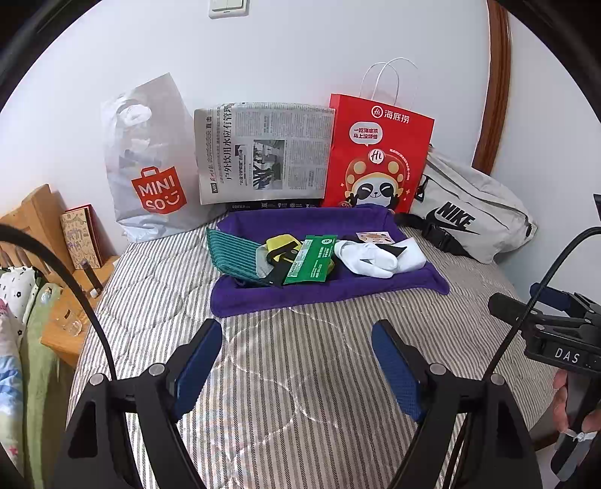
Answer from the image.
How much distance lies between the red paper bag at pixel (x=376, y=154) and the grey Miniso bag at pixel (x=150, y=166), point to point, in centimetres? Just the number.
43.3
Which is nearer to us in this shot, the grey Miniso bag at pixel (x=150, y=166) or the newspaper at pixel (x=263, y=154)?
grey Miniso bag
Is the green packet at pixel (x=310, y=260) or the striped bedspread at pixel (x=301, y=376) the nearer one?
striped bedspread
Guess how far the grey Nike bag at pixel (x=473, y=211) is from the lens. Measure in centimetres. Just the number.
41.8
